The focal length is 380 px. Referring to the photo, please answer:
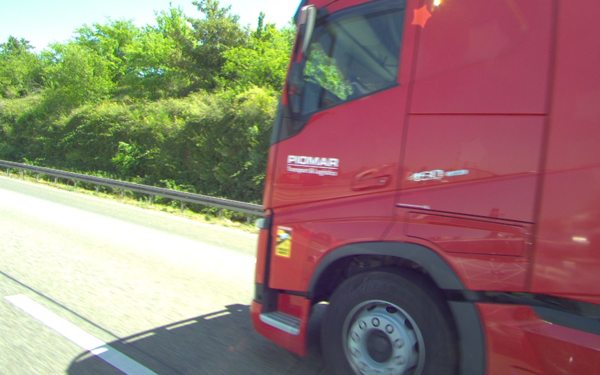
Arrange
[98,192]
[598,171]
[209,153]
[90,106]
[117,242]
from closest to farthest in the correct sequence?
[598,171]
[117,242]
[209,153]
[98,192]
[90,106]

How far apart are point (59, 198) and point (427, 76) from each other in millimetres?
15535

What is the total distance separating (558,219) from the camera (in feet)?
6.47

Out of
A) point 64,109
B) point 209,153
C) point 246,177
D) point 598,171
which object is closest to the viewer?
point 598,171

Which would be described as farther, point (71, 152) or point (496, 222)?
point (71, 152)

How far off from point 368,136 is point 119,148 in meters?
20.1

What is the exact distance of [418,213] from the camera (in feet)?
7.99

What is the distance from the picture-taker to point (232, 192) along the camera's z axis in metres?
16.1

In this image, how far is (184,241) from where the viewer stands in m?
8.88

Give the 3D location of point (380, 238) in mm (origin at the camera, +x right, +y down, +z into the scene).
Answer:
(561, 341, 2584)

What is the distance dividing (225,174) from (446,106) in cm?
1529

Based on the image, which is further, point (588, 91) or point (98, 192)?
point (98, 192)

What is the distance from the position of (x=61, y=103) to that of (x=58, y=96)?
979mm

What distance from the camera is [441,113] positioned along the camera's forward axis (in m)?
2.39

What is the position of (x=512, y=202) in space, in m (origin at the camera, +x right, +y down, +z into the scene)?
(1.24, 0.08, 2.12)

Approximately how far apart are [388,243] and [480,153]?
2.68 feet

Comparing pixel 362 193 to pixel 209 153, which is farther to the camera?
pixel 209 153

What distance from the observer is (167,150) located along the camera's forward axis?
64.0 ft

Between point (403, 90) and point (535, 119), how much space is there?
2.60ft

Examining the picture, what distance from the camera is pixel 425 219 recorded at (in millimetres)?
2411

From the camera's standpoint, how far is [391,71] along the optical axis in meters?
2.31

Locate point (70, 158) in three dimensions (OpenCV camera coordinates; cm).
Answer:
(-1406, -171, 2400)

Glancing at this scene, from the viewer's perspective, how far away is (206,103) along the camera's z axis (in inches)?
776
